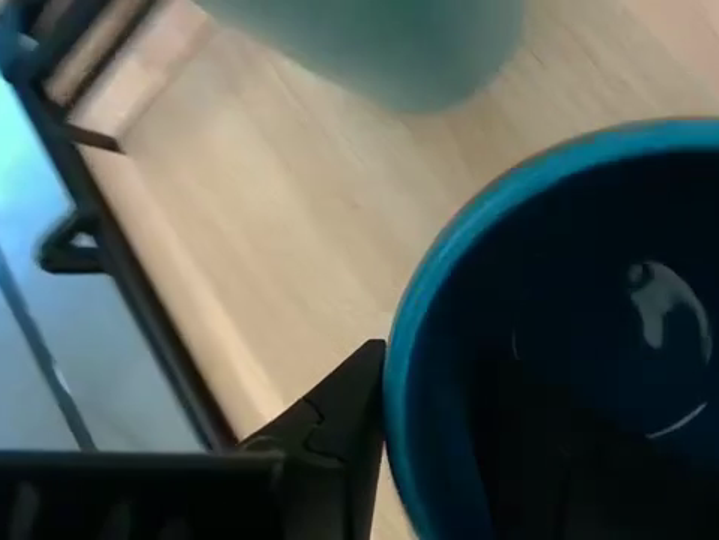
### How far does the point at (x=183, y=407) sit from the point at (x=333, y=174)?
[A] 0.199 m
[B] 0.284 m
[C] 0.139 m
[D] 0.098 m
B

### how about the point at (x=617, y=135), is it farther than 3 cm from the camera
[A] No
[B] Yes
B

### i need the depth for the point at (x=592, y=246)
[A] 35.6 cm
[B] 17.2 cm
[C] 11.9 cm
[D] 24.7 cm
C

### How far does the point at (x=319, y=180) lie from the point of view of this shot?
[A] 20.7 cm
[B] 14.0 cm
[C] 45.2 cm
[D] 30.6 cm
A

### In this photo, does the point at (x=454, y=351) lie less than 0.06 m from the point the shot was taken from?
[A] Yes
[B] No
B

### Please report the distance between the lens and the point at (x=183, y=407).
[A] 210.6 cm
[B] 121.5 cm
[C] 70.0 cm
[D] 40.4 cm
D

